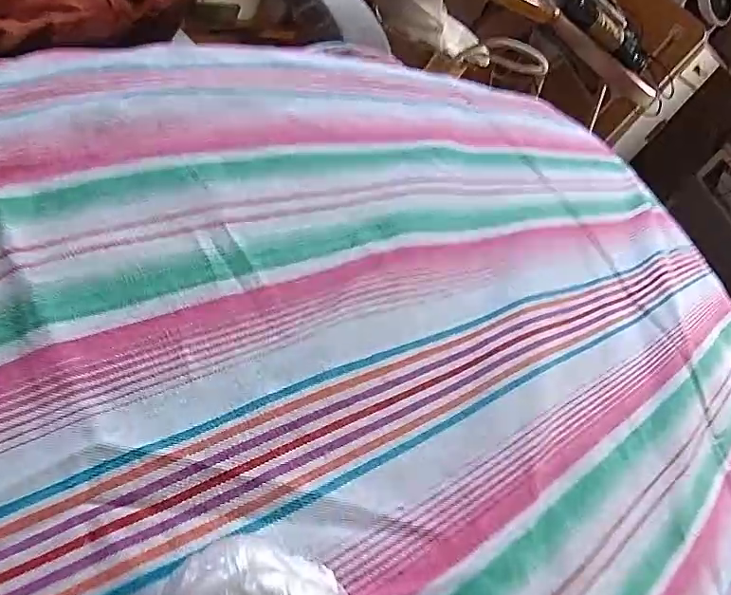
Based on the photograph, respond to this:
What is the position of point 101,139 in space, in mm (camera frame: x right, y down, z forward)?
(-96, -66, 204)

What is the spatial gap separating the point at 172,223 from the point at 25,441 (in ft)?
0.304

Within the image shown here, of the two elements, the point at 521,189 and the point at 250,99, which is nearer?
the point at 250,99

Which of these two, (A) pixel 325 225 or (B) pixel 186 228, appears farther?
(A) pixel 325 225

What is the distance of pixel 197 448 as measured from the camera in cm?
14.4

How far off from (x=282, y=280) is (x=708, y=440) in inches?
10.26

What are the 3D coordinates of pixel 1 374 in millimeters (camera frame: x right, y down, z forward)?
(-94, 15, 130)

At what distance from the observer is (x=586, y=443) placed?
22.6 centimetres

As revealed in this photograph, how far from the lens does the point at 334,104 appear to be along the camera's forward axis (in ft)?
0.984

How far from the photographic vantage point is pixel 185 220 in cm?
19.4

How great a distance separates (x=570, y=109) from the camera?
174.9 cm

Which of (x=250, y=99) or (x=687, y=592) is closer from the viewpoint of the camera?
(x=687, y=592)

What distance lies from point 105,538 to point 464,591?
0.103m

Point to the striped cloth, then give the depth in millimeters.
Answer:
(186,289), 175 millimeters

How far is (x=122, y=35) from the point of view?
0.347 metres

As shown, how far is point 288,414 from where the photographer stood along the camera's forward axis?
16.4cm

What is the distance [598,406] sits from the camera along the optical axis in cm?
24.6

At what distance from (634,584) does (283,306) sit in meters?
0.170
